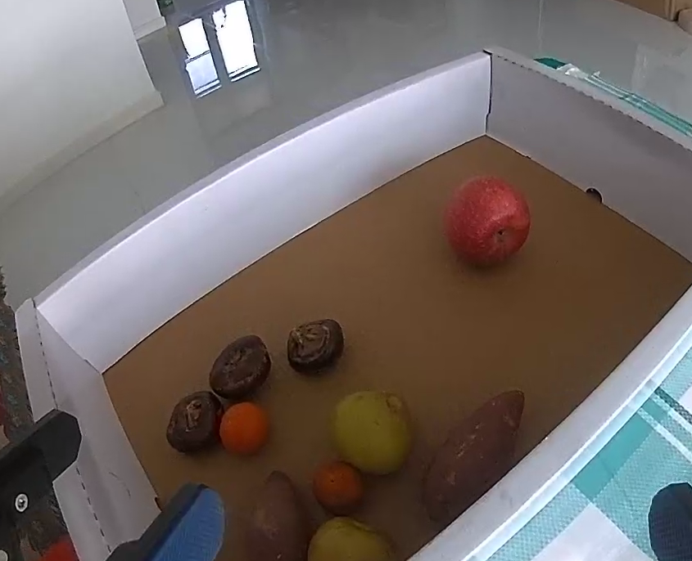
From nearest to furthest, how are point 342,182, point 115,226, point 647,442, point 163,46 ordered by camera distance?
point 647,442 < point 342,182 < point 115,226 < point 163,46

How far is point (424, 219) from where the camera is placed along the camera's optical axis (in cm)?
42.8

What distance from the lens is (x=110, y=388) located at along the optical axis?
363 mm

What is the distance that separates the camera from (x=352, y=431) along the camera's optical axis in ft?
0.89

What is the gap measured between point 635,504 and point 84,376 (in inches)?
15.02

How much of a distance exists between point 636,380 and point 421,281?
0.658 feet

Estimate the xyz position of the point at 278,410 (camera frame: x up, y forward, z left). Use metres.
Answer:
(-0.085, 0.328, 0.046)

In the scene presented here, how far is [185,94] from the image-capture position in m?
1.93

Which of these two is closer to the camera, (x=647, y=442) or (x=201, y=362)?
(x=647, y=442)

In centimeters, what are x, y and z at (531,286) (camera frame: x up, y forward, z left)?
(-0.3, 36.4, -14.0)

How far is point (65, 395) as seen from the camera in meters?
0.27

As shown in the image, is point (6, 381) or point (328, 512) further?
point (6, 381)

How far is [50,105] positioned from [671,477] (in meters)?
2.01

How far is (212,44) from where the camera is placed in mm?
2319

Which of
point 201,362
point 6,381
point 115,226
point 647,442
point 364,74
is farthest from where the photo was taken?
point 364,74

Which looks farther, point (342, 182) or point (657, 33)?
point (657, 33)

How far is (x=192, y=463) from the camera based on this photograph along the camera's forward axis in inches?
12.24

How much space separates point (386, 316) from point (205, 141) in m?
1.45

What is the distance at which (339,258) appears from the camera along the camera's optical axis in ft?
1.35

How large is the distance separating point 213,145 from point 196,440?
144.4 centimetres

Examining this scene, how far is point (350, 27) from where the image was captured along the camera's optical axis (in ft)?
7.10

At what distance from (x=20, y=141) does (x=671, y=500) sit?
2059 mm

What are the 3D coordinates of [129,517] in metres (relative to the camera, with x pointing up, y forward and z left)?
(-0.122, 0.235, 0.123)
